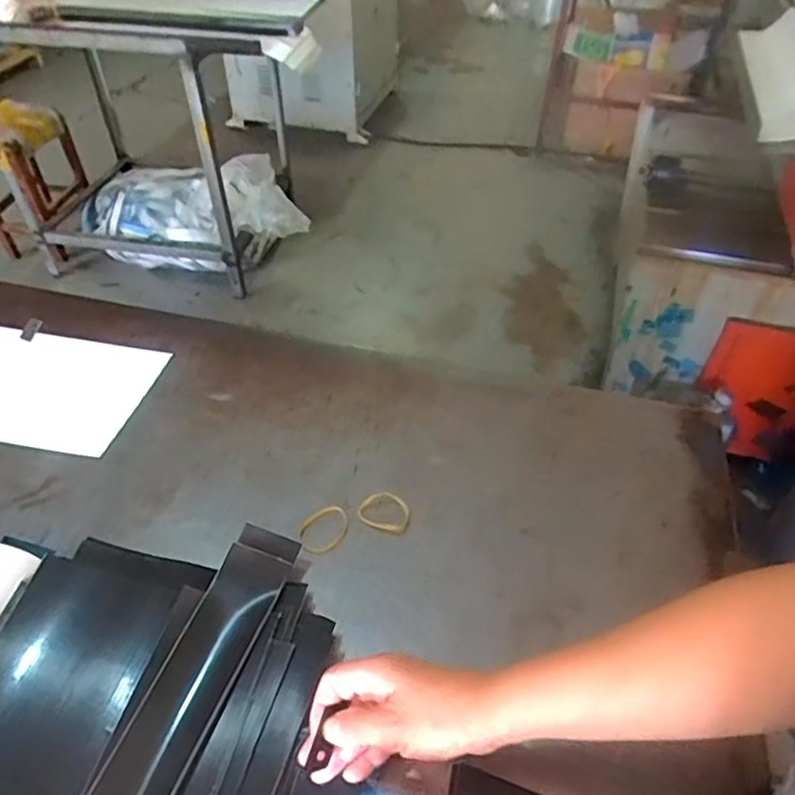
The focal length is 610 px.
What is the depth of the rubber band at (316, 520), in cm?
59.0
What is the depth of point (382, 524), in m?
0.60
